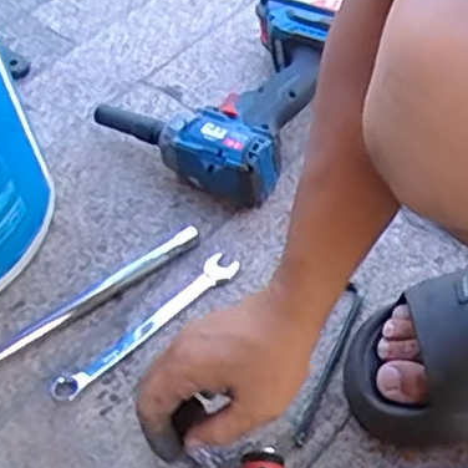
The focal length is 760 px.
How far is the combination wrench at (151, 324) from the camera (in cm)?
60.7
